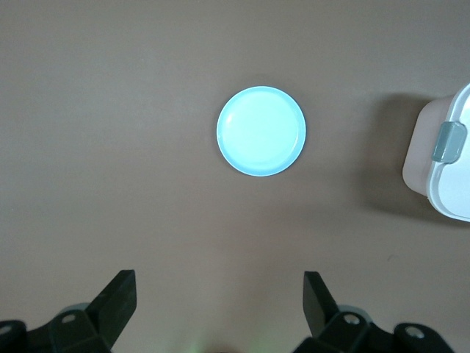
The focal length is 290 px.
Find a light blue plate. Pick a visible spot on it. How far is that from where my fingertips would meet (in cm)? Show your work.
Where the fingertips would meet: pixel (219, 287), depth: about 16.4 cm
Light blue plate: pixel (261, 121), depth: about 59.9 cm
Ahead = object depth - fingertip depth = 59.9 - 16.4 = 43.5 cm
Right of the fingertips: about 6.2 cm
Down from the fingertips: about -18.4 cm
Total distance = sqrt(ahead^2 + right^2 + down^2) = sqrt(43.5^2 + 6.2^2 + (-18.4)^2) = 47.6 cm
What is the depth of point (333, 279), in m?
0.665
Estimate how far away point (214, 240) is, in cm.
65.8
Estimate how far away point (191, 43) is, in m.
0.588
